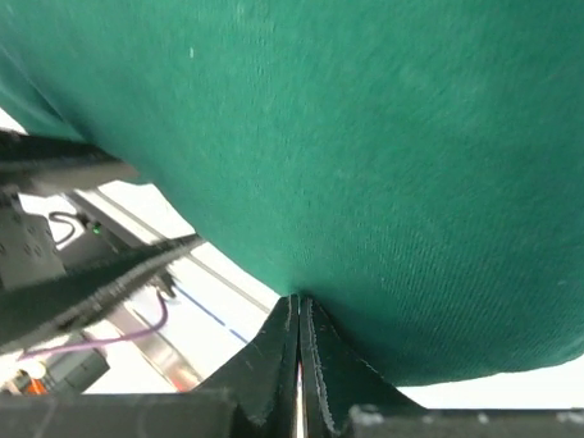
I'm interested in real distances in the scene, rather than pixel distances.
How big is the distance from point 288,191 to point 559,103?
58 mm

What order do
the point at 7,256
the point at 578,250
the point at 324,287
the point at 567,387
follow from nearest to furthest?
the point at 578,250
the point at 324,287
the point at 567,387
the point at 7,256

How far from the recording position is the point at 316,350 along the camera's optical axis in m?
0.099

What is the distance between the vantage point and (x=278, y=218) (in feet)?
0.413

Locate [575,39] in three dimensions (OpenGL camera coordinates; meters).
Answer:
(0.044, 0.028, -0.077)

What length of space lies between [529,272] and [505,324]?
1.5cm

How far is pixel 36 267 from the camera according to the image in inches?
8.83

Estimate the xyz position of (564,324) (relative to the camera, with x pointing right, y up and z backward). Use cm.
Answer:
(6.1, -2.4, -11.0)

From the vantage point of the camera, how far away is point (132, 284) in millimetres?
228

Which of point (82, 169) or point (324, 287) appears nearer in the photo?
point (324, 287)

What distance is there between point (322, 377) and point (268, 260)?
0.061 m

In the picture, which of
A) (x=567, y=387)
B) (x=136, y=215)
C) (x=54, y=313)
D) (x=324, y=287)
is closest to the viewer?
(x=324, y=287)

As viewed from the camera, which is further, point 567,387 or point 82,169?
point 82,169

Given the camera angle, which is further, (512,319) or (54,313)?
(54,313)

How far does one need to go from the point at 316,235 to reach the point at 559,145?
54 millimetres

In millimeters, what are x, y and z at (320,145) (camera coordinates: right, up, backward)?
(6, 15, -105)

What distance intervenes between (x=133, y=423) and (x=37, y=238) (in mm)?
227

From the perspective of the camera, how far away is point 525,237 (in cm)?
9.8

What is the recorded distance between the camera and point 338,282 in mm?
121

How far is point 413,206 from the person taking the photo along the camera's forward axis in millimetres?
102

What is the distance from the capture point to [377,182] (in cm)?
10.3

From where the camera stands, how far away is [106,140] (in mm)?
192
